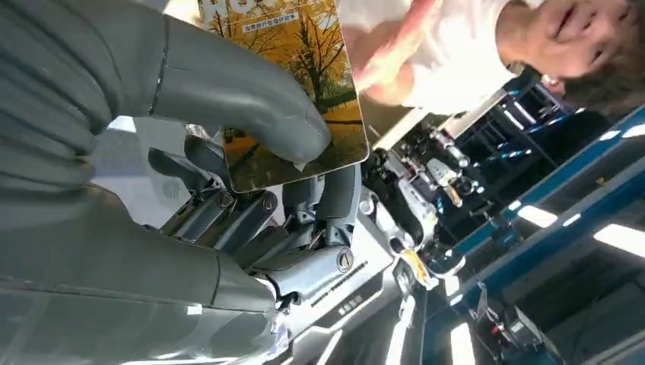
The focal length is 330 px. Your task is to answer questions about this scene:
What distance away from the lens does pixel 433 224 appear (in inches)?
76.74

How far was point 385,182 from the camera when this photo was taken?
2011 millimetres

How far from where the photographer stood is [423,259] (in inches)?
80.33

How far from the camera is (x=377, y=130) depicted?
2620 millimetres

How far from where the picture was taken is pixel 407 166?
4.681 meters

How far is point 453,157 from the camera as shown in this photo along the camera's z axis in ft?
13.364

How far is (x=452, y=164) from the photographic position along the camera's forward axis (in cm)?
412.1

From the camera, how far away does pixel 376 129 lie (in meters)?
2.624
